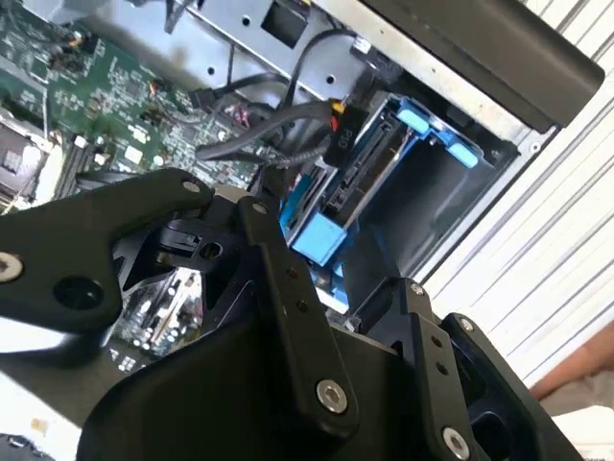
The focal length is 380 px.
**Question:** Distance of pixel (245,177) from the lens, in cm?
**Answer:** 34.7 cm

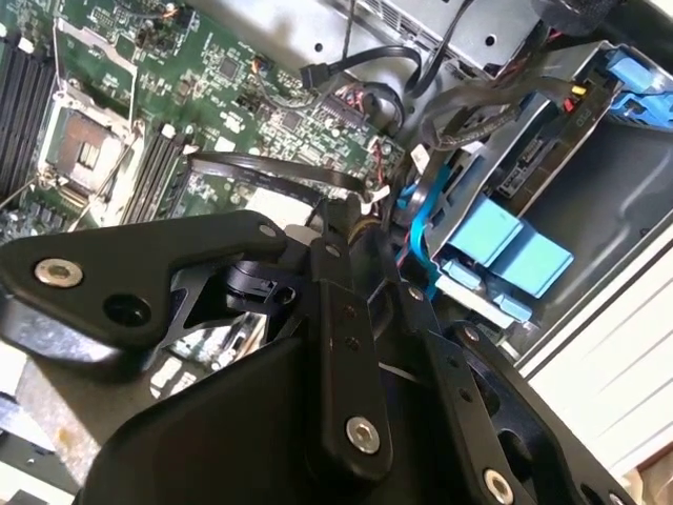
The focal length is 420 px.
**Question:** Distance of pixel (243,163) from the lens, in cm?
**Answer:** 19.0 cm

